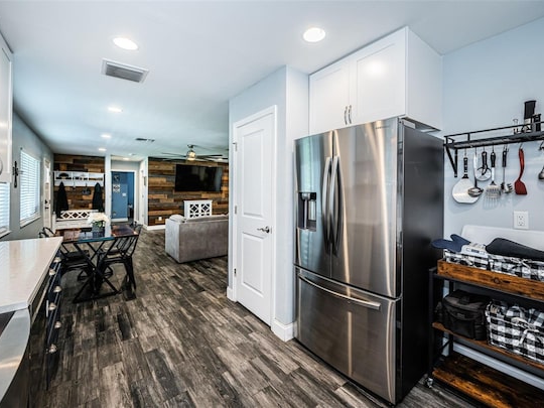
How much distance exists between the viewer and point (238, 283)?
3149mm

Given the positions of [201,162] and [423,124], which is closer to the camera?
[423,124]

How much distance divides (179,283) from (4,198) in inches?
93.9

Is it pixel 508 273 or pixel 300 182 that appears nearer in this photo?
pixel 508 273

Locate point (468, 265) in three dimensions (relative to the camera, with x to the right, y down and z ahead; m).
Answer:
(1.26, 0.39, 1.69)

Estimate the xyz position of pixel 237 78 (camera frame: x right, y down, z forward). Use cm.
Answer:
(-35, -127, 270)

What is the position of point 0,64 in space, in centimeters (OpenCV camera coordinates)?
(-187, -96, 188)

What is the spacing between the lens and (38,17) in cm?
179

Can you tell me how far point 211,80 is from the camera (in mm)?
2752

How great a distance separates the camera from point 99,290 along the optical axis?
11.6ft

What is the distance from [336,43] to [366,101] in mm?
489

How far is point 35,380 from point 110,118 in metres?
3.90

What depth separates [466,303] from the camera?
67.2 inches

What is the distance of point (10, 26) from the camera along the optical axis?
6.17ft

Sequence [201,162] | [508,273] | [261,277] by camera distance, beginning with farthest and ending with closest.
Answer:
[201,162] → [261,277] → [508,273]

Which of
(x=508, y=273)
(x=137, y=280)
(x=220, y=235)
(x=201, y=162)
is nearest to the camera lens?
(x=508, y=273)

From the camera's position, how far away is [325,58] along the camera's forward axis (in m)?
2.25

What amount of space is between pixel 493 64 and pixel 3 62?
352 centimetres

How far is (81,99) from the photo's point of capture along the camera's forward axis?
3.36m

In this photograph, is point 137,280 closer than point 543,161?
No

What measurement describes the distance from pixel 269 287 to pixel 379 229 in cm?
133

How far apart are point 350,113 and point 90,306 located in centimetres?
345

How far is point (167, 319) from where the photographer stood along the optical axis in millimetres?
2792
